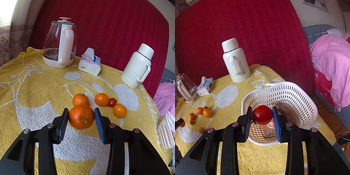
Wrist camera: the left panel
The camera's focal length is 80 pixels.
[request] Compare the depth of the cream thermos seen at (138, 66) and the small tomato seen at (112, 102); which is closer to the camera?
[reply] The small tomato, it seems.
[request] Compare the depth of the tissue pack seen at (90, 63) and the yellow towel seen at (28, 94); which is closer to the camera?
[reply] The yellow towel, it seems.
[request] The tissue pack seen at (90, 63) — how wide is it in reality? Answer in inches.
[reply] roughly 3.4 in
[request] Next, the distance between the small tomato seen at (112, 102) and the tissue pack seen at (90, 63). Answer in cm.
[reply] It's about 18.3 cm.
